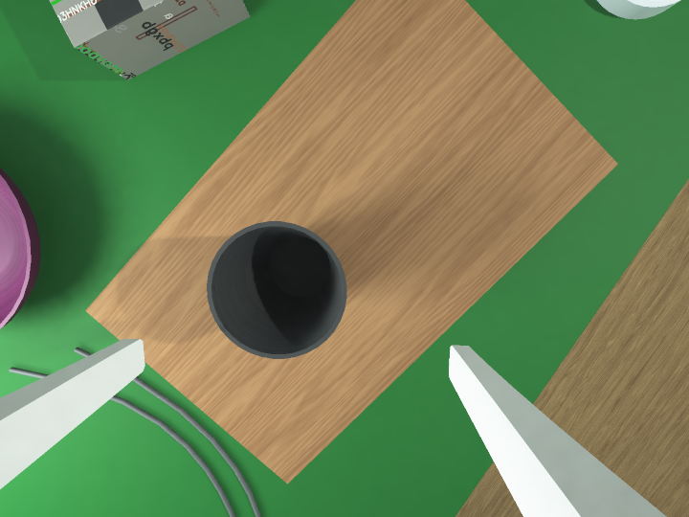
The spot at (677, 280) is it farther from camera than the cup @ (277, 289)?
yes
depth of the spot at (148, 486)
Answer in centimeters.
The camera is 35.0 cm from the spot at (148, 486).
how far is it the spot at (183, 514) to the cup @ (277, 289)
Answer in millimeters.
Close to 261 mm.
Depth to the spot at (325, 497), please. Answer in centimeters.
Its depth is about 34.9 cm.
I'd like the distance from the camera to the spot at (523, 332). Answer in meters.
0.324 m from the camera.
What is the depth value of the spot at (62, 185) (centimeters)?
31.2 cm, roughly.
